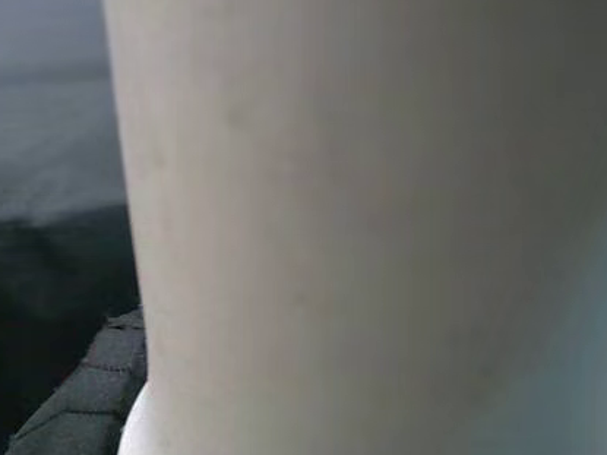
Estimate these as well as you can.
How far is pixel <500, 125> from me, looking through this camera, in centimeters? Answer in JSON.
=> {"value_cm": 4.3}
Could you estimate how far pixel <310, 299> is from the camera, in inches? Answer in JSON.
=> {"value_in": 1.9}
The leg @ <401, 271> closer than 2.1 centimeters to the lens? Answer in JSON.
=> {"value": false}
